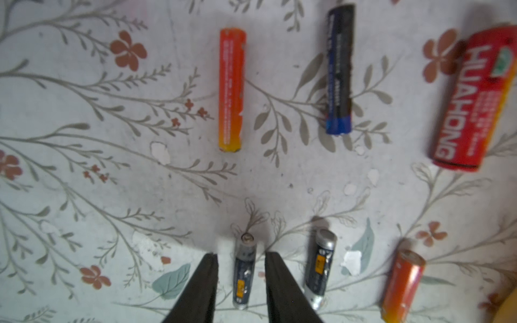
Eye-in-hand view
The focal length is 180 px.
Prompt: I need the offset from my fingertips to the black-and-silver battery at pixel (246, 243) along my own left/right, up/down and forward/back axes. In mm, please.
Response: 0 mm to the right, 8 mm up and 4 mm forward

Prompt: I need the offset from my fingertips to the slim orange battery at pixel (234, 58) along my own left/right, up/down and forward/back axes. In mm, please.
Response: 5 mm to the left, 89 mm up and 15 mm forward

Prompt: Determine how far the end effector tips are from the red-orange battery at pixel (410, 264). In mm, please.
Response: 80 mm

